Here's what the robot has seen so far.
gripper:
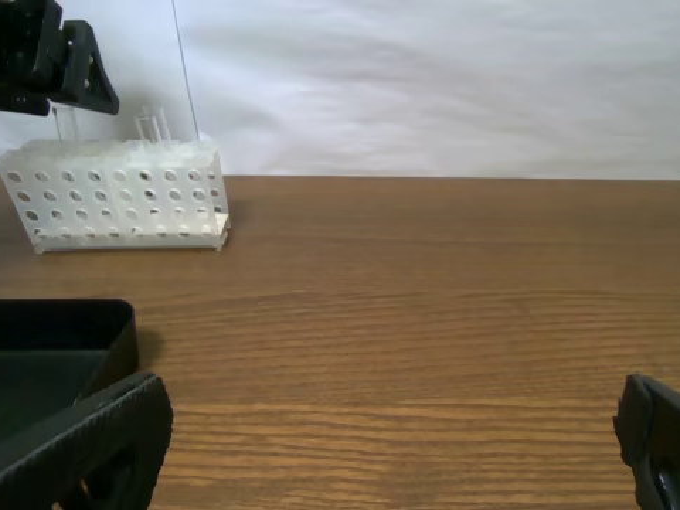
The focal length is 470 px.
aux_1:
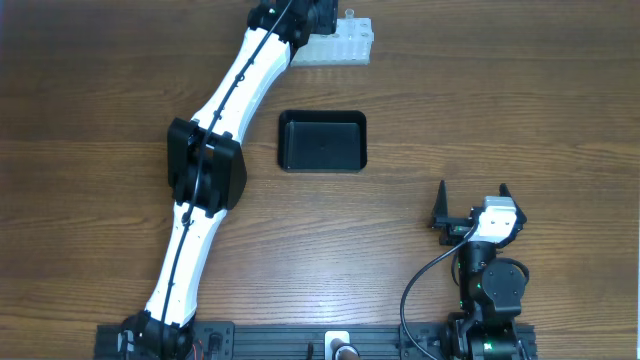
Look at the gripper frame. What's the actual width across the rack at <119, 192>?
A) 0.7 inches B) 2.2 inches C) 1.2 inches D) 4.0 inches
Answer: D
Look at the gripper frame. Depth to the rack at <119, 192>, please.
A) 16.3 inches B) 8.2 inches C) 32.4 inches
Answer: A
